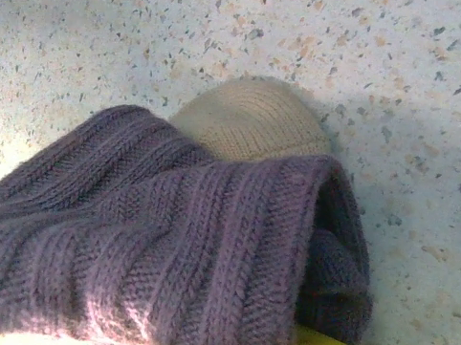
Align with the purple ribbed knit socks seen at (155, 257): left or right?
left
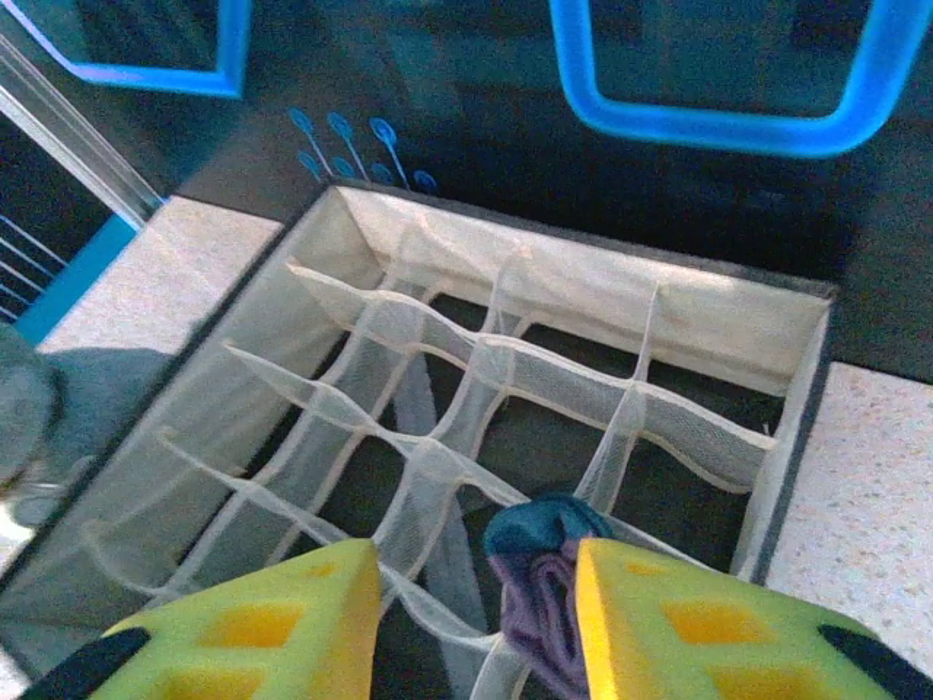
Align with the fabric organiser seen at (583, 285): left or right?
right
